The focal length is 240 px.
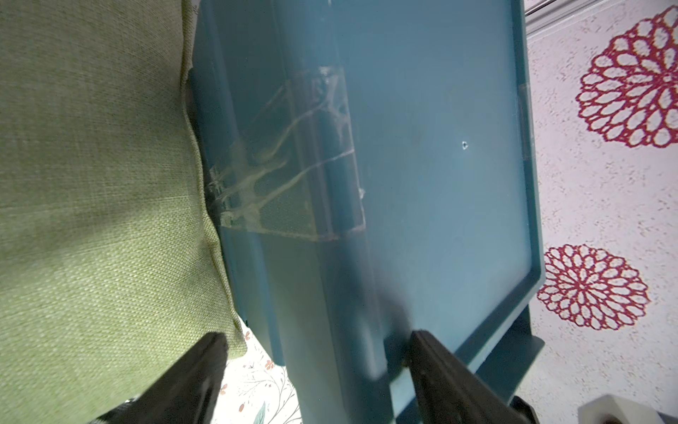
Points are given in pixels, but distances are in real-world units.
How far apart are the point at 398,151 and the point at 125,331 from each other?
17.2 cm

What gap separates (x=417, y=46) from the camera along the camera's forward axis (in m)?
0.102

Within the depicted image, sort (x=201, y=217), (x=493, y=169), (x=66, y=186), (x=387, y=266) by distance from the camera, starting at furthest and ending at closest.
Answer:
(x=201, y=217)
(x=493, y=169)
(x=66, y=186)
(x=387, y=266)

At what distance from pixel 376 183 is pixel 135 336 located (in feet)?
0.529

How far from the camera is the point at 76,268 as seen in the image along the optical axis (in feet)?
0.378

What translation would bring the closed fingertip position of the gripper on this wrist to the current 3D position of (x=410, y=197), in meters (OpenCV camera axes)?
(0.037, -0.055, 0.003)

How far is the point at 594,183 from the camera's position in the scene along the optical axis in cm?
48.6

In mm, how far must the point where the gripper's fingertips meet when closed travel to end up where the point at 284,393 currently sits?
272

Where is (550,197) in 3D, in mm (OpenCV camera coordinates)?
(526, -28, 544)

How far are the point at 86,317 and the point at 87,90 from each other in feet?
0.355

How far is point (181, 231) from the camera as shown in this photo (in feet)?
0.535

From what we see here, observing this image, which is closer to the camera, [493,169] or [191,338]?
[493,169]

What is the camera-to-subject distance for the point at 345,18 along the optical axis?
0.251ft

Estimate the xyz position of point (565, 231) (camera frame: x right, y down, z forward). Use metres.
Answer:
(0.545, 0.044, 0.529)

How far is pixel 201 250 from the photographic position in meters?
0.187

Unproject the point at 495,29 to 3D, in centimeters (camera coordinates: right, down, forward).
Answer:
(10.6, -10.3, 14.4)

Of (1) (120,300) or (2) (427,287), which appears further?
(1) (120,300)

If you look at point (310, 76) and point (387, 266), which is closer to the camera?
point (310, 76)

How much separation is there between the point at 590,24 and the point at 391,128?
701mm

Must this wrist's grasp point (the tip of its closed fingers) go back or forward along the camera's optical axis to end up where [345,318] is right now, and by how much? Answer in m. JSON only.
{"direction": "back", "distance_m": 0.022}

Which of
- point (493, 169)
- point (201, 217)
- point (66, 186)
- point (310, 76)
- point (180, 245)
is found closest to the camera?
point (310, 76)

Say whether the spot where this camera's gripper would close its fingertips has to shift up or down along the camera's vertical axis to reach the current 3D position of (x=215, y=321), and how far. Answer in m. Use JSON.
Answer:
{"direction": "down", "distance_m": 0.031}

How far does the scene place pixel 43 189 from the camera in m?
0.106

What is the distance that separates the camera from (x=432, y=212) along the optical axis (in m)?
0.106

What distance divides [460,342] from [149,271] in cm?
17.6

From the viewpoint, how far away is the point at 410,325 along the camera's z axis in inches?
3.77

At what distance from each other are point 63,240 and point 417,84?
174mm
